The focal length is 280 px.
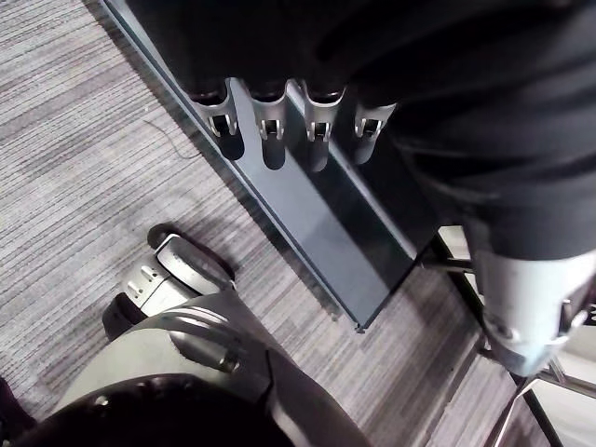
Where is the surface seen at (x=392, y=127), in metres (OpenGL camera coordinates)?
(0.024, 0.029, -0.079)

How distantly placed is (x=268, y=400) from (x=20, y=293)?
22.12 inches

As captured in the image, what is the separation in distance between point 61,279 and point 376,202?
1.965 feet

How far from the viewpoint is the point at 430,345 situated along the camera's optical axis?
0.829 metres

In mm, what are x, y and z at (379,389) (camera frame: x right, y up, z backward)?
(189, -412, -743)

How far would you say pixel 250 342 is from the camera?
170mm

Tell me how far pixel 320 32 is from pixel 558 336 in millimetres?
147

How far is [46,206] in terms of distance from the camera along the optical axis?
485 mm

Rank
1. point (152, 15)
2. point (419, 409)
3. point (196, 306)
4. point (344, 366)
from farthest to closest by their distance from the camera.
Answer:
point (419, 409)
point (344, 366)
point (196, 306)
point (152, 15)

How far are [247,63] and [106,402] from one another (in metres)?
0.136

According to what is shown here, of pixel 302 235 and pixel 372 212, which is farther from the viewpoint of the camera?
pixel 372 212

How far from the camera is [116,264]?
0.524 metres

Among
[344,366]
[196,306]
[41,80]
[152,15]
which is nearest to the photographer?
[152,15]

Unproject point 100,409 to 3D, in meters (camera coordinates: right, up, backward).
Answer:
(-0.081, -0.070, -0.112)

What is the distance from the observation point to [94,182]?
0.516 m

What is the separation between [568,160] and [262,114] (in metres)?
0.110

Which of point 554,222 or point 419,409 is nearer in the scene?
point 554,222

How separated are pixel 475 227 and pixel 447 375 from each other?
94.7 centimetres

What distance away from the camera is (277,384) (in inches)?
5.79

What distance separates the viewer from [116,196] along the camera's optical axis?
1.741 ft

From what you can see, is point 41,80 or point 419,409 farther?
point 419,409

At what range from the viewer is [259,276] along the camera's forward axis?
633 mm

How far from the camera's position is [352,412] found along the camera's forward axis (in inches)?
27.67
